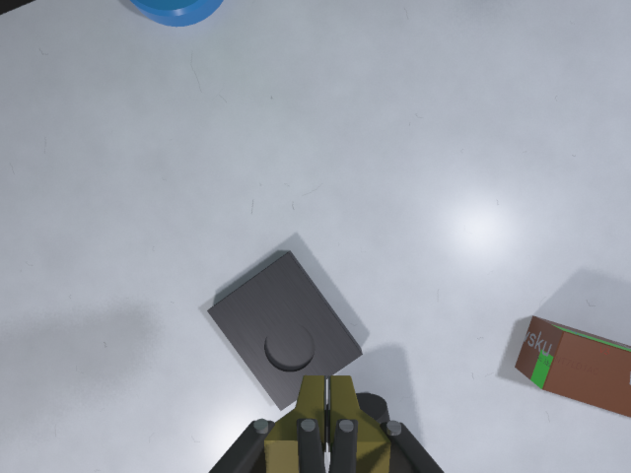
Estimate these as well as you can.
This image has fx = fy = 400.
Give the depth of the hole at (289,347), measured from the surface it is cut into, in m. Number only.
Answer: 0.004
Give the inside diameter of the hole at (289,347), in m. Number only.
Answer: 0.041
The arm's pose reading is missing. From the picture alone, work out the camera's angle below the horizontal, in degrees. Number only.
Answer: 86
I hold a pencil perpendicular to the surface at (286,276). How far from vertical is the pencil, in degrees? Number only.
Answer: 0
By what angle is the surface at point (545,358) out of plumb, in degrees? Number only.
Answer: 0
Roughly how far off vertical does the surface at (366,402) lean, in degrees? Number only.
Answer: 0
